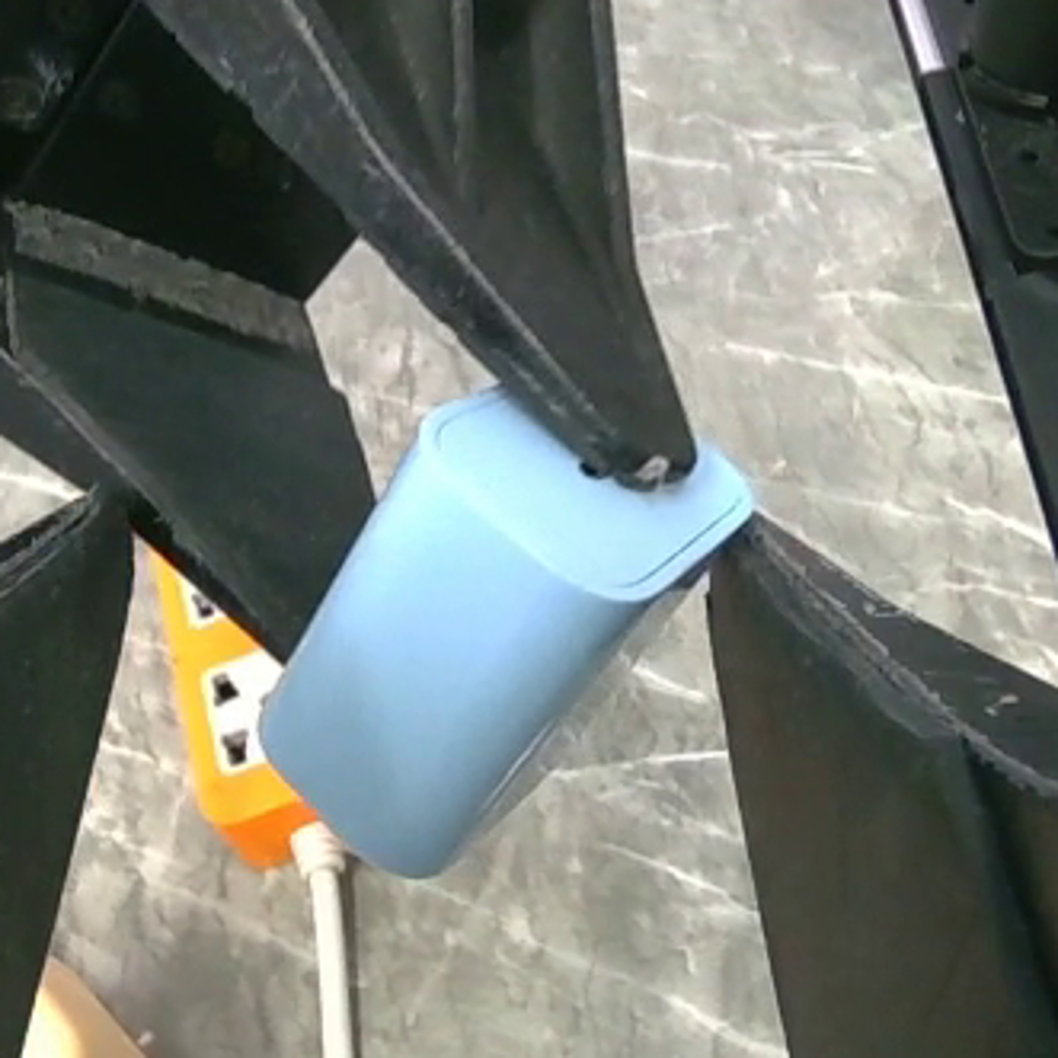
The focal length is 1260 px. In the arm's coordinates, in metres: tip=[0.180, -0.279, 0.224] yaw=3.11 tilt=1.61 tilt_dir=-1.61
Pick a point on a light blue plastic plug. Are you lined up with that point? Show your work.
Light blue plastic plug: at (471, 679)
Where the gripper would land if lowered straight down: (642, 1025)
Gap right in the image ≈ 0.010 m (measured in the arm's xy plane; from this camera angle, the point appears left of the landing spot)
Gap up in the image ≈ -0.029 m (measured in the arm's xy plane; from this camera angle, the point appears above the landing spot)
Image right, in the arm's axes = (cos(yaw), sin(yaw)) = (cos(3.11), sin(3.11)) = (-1.000, 0.032)
Image up, in the arm's axes = (-sin(yaw), cos(yaw)) = (-0.032, -1.000)
Move = gap right × image right + gap up × image up = 0.010 × (-1.000, 0.032) + (-0.029) × (-0.032, -1.000) = (-0.009, 0.029) m
Target = tip + move = (0.180, -0.279) + (-0.009, 0.029) = (0.171, -0.250) m
Distance to move = √((-0.009)² + 0.029²) = 0.030 m
Lined up (within 0.02 m)? 0.030 ≥ 0.02, so no
